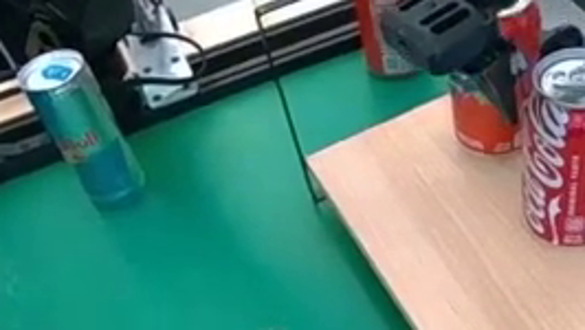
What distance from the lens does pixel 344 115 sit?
0.700 m

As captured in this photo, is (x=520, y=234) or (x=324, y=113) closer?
(x=520, y=234)

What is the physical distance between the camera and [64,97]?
0.595m

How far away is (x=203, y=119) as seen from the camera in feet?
2.441

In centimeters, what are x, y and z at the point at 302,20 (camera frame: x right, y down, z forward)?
(1.5, -15.8, 81.9)

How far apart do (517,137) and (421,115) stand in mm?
97

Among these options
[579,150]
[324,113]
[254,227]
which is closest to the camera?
[579,150]

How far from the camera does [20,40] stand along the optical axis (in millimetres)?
1160

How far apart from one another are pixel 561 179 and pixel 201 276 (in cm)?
30.2

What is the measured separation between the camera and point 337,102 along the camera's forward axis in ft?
2.357

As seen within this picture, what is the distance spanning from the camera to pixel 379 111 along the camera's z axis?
2.276ft

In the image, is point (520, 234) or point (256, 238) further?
point (256, 238)

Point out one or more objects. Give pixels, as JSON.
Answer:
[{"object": "red Fanta can", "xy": [484, 111]}]

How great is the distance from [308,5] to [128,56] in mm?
206

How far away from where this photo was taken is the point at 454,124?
1.823 feet

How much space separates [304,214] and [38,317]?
230 mm

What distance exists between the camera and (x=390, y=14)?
41.4 cm

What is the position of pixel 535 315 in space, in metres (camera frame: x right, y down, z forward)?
(0.156, 0.096, 0.436)
